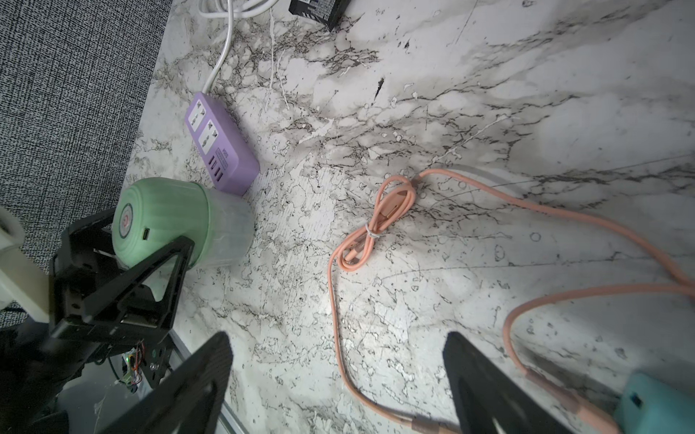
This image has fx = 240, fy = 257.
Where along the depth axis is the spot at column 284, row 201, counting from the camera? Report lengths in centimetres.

27.6 cm

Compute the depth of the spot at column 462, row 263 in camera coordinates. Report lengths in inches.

6.9 in

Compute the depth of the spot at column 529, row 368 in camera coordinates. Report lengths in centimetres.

14.2 cm

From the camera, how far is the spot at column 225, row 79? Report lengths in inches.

14.8 in

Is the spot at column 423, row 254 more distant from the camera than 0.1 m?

Yes

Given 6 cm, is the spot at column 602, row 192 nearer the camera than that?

No

